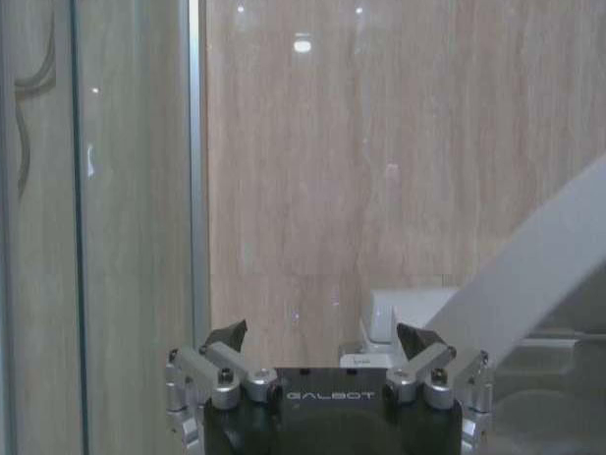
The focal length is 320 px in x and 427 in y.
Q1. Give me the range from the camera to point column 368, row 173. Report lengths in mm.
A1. I'd say 748 mm.

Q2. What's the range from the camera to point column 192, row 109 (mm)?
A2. It's roughly 723 mm from the lens.

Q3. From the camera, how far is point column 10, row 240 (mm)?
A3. Somewhere near 747 mm.

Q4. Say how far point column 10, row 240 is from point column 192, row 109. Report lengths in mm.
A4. It's about 479 mm.

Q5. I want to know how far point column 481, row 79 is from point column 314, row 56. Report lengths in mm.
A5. Around 399 mm, point to point.

